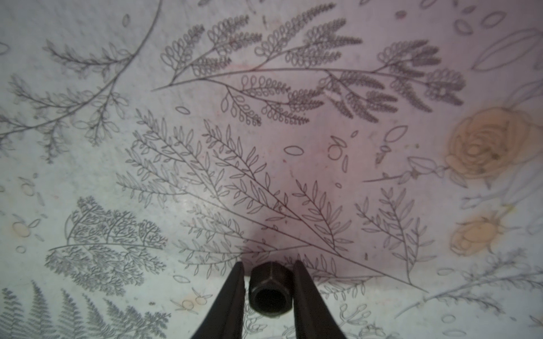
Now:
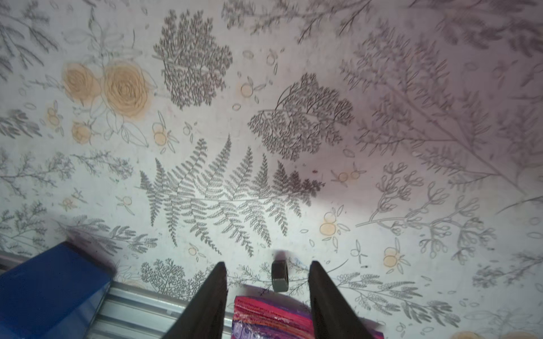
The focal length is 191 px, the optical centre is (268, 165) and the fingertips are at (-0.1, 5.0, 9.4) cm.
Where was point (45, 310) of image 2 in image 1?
out of view
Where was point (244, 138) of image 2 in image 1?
[51, 281]
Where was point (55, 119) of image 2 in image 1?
out of view
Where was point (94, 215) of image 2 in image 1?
out of view
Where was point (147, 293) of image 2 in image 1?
out of view
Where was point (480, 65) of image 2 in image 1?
[305, 145]
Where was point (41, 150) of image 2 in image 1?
out of view
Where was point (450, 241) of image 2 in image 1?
out of view
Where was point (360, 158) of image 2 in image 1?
[198, 282]
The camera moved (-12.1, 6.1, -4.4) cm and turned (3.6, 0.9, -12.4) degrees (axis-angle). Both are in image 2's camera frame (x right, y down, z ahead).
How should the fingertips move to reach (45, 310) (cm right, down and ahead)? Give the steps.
In image 1: out of view, so can't triangulate
Depth by eye ≈ 14.6 cm
Right of the camera ≈ -17.1 cm
Down from the camera ≈ 10.4 cm
From the fingertips = (right, down, depth) - fingertips = (-17.1, 10.4, 14.6) - (-0.1, 5.0, 9.4) = (-17.0, 5.4, 5.2) cm
Is that point where the fingertips would close? no
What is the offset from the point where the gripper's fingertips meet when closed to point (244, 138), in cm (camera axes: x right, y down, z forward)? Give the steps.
In image 1: (51, 281)
Lens distortion: small
Without the rotation = (51, 281) rotated by (-3.6, -0.9, 12.4) degrees = (14, 247)
Disparity in x = 14 - 244 = -230 px
Pixels from centre = 14 - 268 = -254 px
Depth = (focal length * move right - pixels from centre * move ahead) / disparity = (191 * (-12.1) - (-254) * (-4.4)) / (-230) = (-2311.1 - 1117.6) / (-230) = -3428.7 / (-230) = 14.9 cm
Right of the camera ≈ -1.9 cm
Down from the camera ≈ -1.9 cm
From the fingertips = (right, down, depth) - fingertips = (-1.9, -1.9, 14.9) - (-0.1, 5.0, 9.4) = (-1.8, -6.9, 5.5) cm
Is that point where the fingertips would close? no
